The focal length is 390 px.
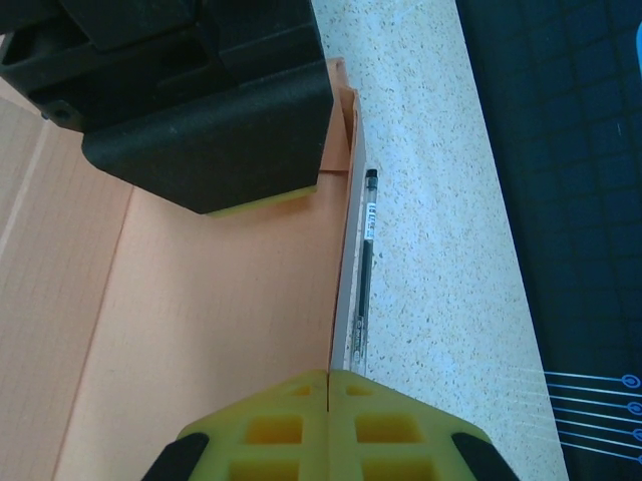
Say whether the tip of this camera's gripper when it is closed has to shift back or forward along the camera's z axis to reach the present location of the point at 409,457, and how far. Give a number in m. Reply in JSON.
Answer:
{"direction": "back", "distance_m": 0.034}

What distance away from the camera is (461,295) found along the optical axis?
0.37m

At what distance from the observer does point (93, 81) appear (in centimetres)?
7.8

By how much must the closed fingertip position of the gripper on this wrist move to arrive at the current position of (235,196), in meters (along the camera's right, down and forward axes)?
(-0.026, -0.048, 0.018)

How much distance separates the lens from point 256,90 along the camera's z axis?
3.29 inches

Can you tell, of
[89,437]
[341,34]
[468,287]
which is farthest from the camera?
[468,287]

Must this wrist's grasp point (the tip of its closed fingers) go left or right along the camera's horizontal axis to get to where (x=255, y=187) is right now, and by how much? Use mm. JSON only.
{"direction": "left", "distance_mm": 20}

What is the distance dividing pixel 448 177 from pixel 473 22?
8.32 inches

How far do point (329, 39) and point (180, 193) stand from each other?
0.22 m

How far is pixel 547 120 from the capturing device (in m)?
0.43

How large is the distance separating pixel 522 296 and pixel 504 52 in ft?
0.93

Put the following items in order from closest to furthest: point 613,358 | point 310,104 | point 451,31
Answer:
point 310,104
point 451,31
point 613,358

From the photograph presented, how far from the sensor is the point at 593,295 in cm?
45.5

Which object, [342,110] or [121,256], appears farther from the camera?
[121,256]

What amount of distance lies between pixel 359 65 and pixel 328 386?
0.27 m

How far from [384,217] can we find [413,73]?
0.482 feet

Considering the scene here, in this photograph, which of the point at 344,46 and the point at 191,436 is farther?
the point at 344,46

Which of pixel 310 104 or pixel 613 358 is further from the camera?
pixel 613 358

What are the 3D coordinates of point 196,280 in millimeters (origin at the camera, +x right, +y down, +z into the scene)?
(-47, 13, 146)

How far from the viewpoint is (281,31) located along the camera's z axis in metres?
0.07

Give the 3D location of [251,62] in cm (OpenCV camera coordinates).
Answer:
(-1.4, -3.7, 7.9)

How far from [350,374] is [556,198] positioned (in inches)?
17.88

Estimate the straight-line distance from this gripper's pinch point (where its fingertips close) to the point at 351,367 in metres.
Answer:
0.17

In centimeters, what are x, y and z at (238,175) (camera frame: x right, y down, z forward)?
(-2.2, -1.8, 10.2)

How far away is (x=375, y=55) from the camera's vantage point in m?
0.31

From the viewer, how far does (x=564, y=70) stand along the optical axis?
405 mm

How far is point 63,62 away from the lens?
7.2cm
